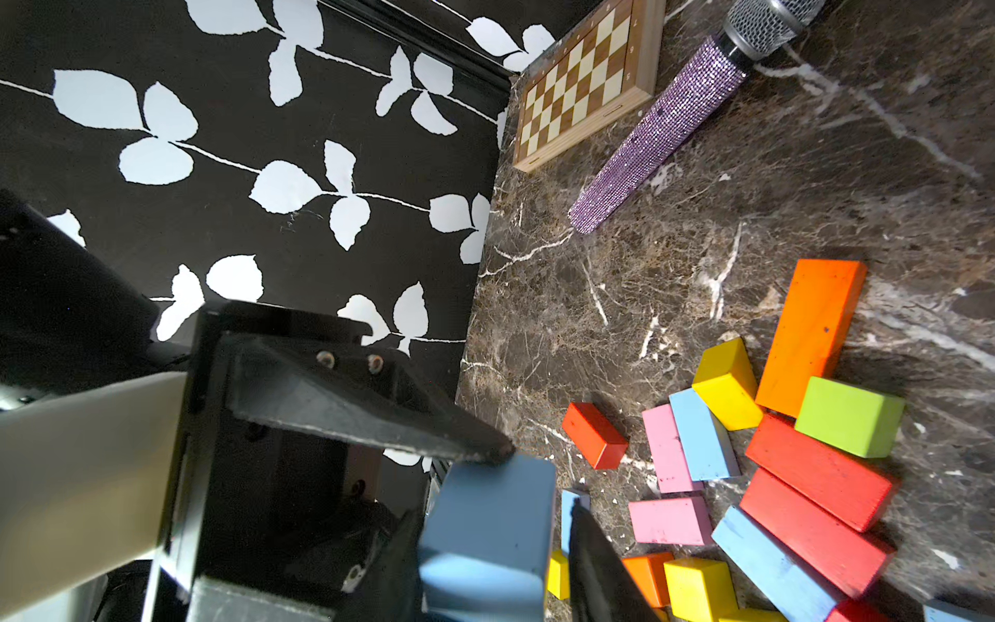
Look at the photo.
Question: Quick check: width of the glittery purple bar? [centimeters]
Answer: 3.8 centimetres

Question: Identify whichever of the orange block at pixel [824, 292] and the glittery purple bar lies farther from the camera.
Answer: the glittery purple bar

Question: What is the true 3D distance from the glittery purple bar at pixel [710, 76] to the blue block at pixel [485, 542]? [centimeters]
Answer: 32.8 centimetres

